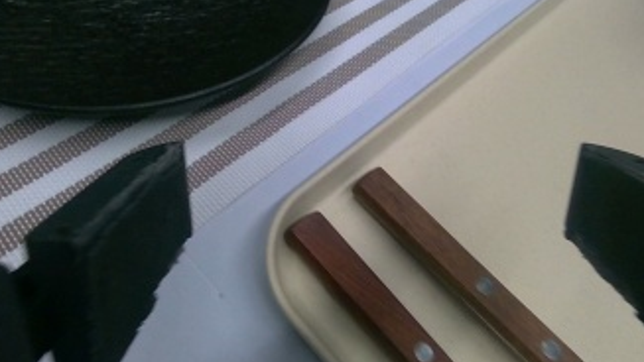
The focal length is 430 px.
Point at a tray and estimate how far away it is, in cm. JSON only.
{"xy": [621, 69], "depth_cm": 25.6}
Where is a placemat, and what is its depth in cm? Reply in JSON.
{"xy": [10, 158], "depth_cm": 17.4}
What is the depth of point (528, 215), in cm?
18.6
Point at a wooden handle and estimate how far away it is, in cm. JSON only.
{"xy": [400, 213], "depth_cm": 16.8}
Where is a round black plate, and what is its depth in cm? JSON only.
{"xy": [115, 4], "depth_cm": 22.5}
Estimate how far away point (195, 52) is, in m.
0.206
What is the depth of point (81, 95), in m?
0.173
